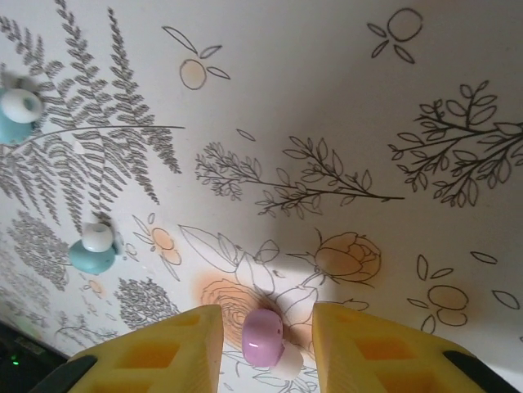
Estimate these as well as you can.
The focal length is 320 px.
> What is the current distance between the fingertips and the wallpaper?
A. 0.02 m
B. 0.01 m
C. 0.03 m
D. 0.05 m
D
